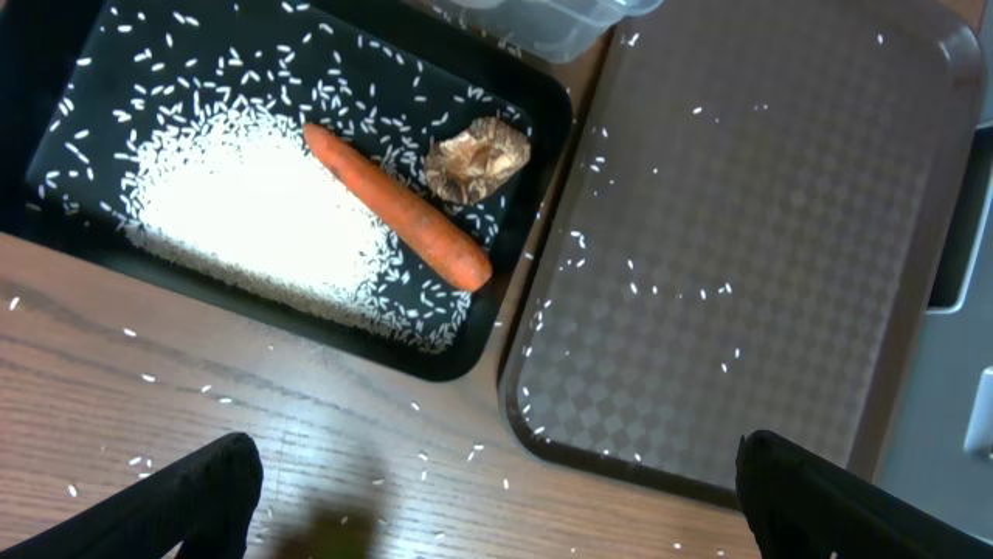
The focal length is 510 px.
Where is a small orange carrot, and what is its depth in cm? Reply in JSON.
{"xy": [439, 241], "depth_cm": 28.8}
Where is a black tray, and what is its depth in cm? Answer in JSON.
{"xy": [53, 31], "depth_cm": 25.6}
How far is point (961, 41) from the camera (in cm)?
39.2
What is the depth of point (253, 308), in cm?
28.2
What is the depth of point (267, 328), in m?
0.295
